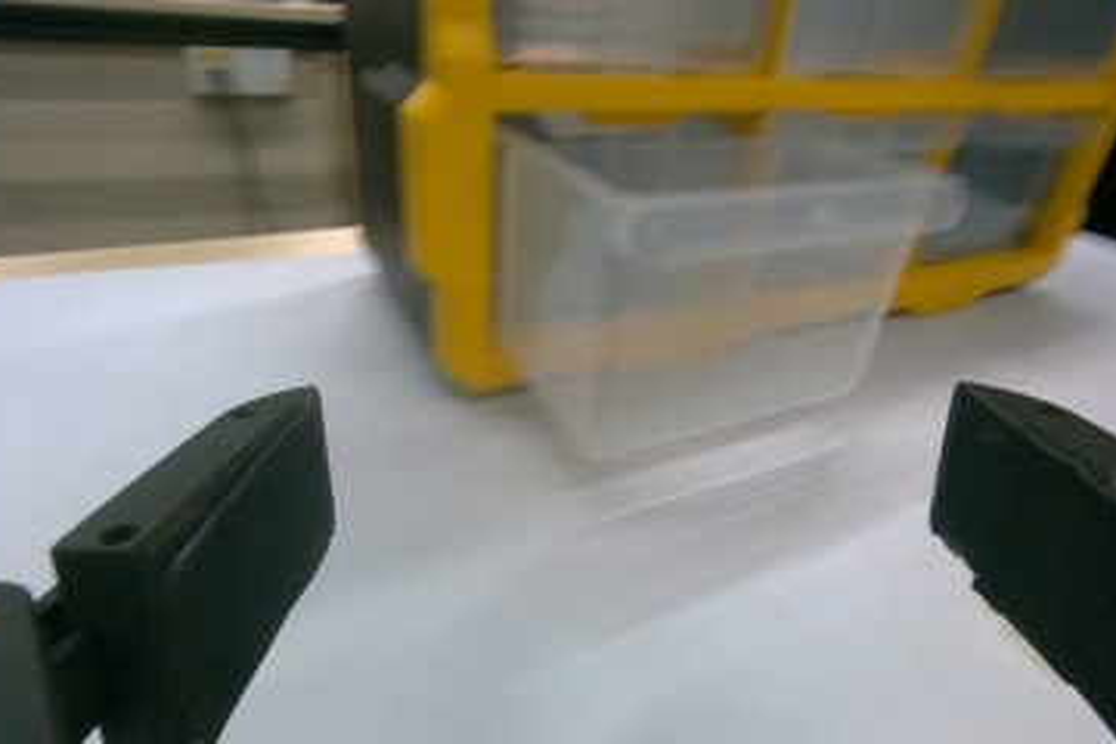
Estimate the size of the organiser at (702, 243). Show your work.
True size: about 12.9 cm
Edges: (500, 292), (893, 288)
Apparent size = sqrt((893 - 500)^2 + (292 - 288)^2) = 393 px
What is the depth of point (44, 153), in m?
1.157
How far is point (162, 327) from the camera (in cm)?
29.3
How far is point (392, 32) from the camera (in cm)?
23.6
